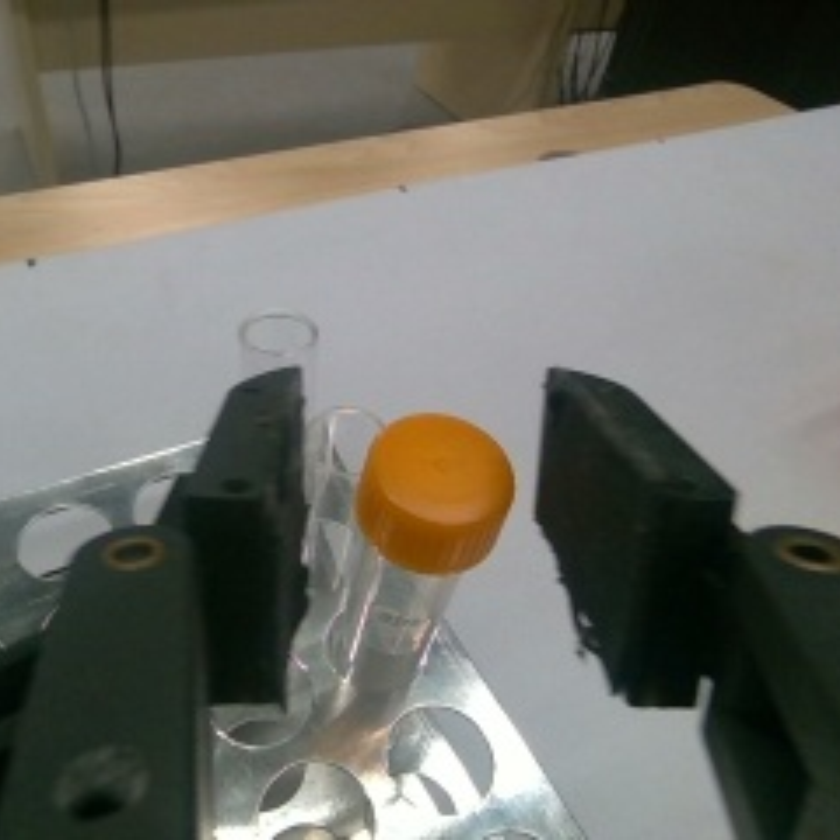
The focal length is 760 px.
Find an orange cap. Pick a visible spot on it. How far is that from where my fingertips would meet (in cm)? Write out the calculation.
Where the fingertips would meet: pixel (413, 433), depth ~ 11.2 cm
Orange cap: pixel (435, 488), depth ~ 10.1 cm
Ahead = object depth - fingertip depth = 10.1 - 11.2 = -1.1 cm
Right of the fingertips ~ 0.2 cm
Down from the fingertips ~ 0.7 cm
Straight-line distance = sqrt(ahead**2 + right**2 + down**2) = sqrt((-1.1)**2 + 0.2**2 + 0.7**2) = 1.3 cm
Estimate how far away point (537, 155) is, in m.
0.513
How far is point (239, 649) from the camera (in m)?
0.083
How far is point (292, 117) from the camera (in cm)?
211.1
